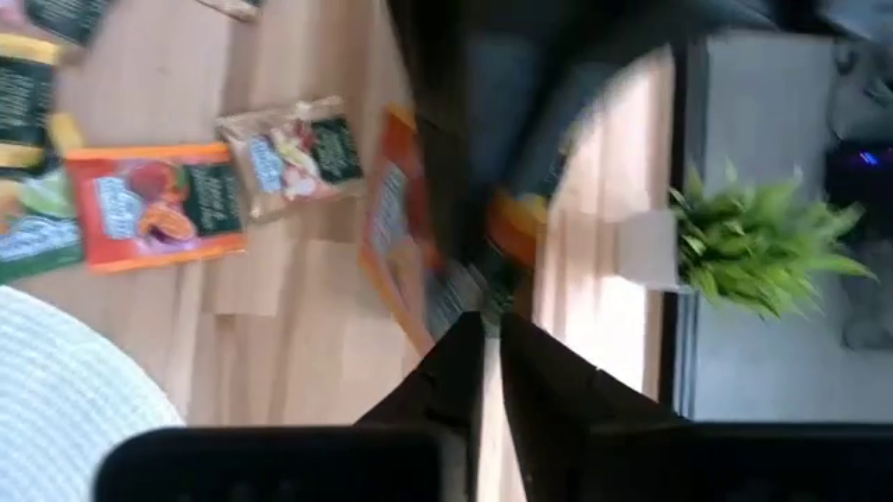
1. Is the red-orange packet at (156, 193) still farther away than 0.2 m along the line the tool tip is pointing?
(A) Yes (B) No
B
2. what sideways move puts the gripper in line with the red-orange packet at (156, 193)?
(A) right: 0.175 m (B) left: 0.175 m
B
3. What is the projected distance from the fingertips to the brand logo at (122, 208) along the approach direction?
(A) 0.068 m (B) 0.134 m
B
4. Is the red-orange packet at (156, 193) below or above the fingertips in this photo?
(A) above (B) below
A
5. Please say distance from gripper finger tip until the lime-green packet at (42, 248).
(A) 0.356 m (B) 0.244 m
B
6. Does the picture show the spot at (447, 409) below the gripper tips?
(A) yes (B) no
A
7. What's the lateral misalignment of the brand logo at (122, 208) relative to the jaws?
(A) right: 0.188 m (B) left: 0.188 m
B
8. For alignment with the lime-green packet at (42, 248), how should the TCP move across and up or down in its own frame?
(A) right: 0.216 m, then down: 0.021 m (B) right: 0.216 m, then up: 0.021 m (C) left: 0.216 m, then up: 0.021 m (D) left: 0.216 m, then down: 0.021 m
D
